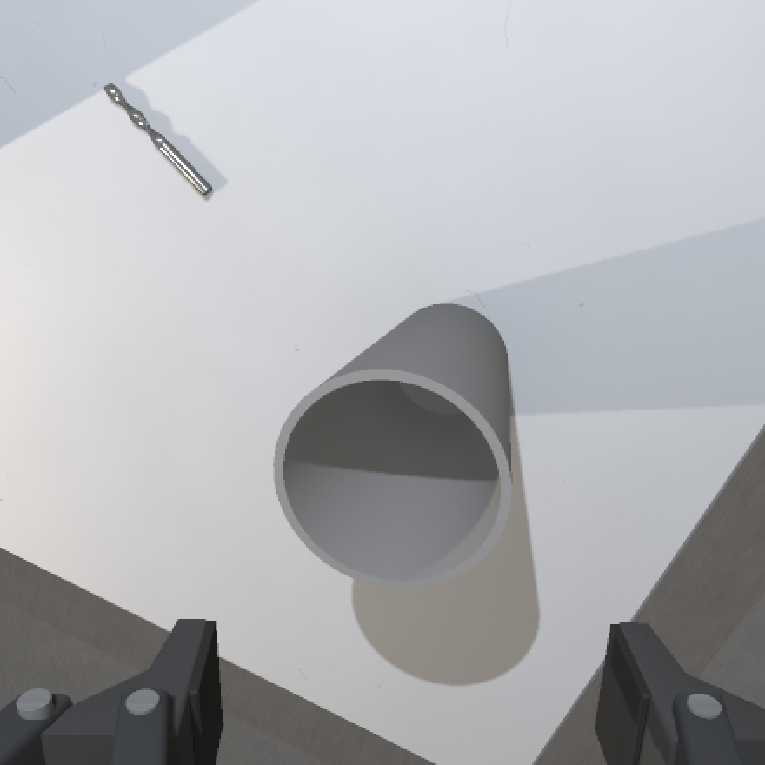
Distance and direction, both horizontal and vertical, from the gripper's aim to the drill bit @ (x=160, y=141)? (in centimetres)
8.6cm left, 6.7cm up

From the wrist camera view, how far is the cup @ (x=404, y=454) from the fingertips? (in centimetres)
17.2cm

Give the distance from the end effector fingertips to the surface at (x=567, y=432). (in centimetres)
21.2cm

